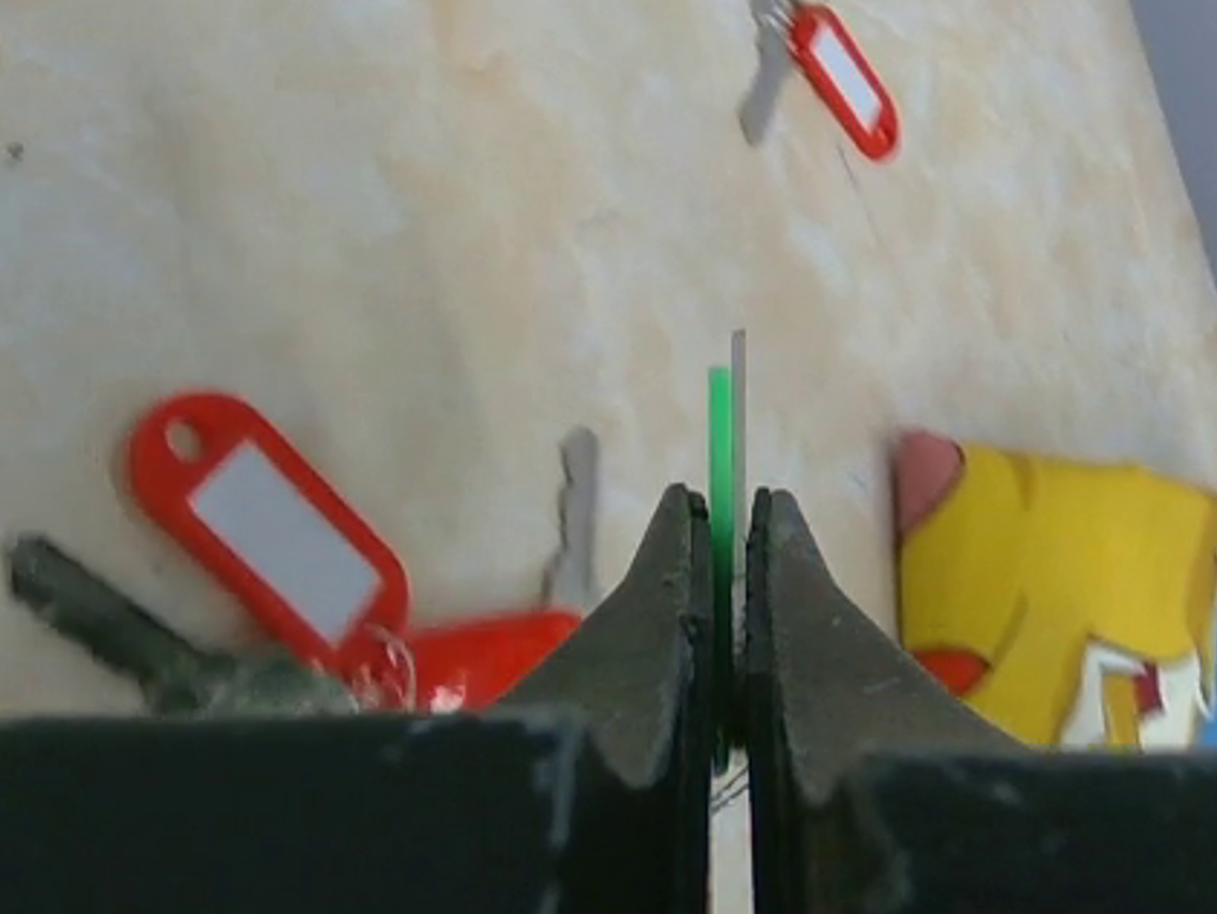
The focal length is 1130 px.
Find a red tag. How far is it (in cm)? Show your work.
Pixel: (212, 472)
Endpoints: (152, 412), (406, 661)
Apparent span = sqrt((406 - 152)^2 + (661 - 412)^2) = 356 px
Real span ≈ 5.1 cm
Distance = focal length * real span / apparent span = 1130 * 5.1 / 356 = 16.2 cm
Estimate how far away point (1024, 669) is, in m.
0.264
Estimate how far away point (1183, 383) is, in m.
0.448
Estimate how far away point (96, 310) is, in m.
0.152
